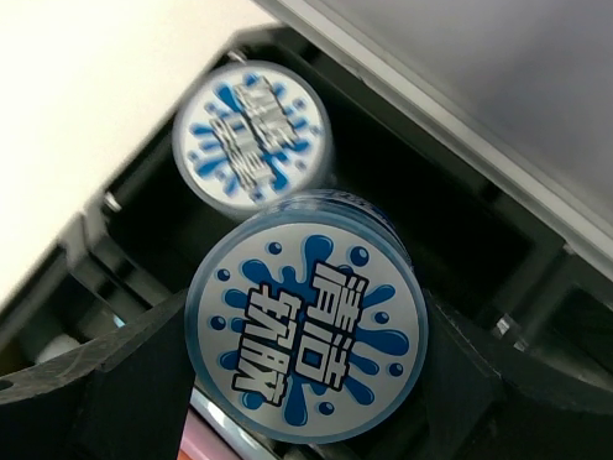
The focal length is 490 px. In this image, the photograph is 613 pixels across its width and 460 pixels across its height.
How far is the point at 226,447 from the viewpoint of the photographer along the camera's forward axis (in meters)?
0.24

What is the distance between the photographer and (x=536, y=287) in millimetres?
174

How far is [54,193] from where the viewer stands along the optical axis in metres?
0.28

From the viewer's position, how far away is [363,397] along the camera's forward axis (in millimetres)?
122

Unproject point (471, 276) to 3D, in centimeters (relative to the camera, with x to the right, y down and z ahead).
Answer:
(8.4, 2.4, 24.4)

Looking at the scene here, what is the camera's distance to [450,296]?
248 millimetres

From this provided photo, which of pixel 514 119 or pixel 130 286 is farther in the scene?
pixel 514 119

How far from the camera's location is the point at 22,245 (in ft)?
0.91

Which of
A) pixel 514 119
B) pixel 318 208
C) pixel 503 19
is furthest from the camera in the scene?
pixel 514 119

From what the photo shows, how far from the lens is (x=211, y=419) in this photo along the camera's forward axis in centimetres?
23.3

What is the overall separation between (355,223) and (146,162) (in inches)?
6.02

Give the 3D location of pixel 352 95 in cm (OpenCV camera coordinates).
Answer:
(1.8, -5.3, 19.2)

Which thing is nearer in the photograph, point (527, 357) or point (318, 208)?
point (527, 357)

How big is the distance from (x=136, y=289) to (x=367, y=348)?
0.344 ft

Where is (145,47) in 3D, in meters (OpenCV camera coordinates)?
(-0.094, -0.107, 0.289)

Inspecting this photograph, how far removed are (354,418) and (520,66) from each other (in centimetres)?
19.9

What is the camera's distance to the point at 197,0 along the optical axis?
29.0cm

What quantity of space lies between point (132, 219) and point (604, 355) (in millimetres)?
234

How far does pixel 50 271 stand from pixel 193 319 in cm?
14.2

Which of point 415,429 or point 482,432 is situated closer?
point 482,432

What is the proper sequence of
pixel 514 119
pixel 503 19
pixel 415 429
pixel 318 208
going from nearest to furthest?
pixel 318 208 < pixel 415 429 < pixel 503 19 < pixel 514 119

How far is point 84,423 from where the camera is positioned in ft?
0.25
